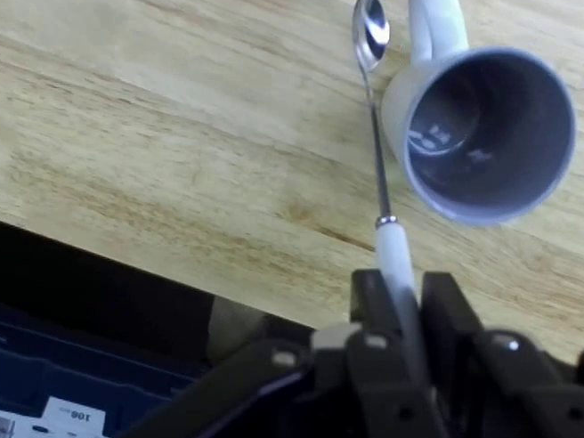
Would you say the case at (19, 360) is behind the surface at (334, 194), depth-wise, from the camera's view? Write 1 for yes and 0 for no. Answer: 1
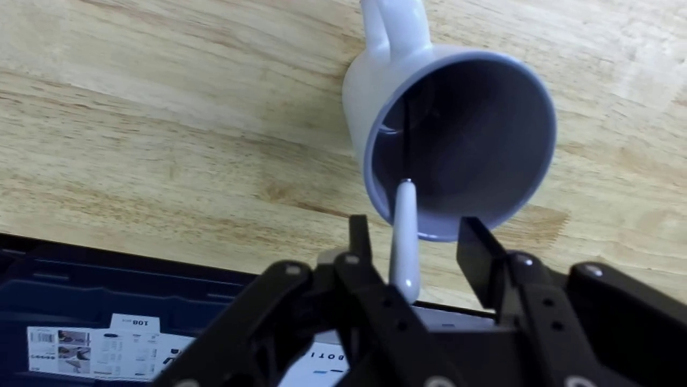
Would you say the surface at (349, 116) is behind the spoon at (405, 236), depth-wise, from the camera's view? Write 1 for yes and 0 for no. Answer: 1
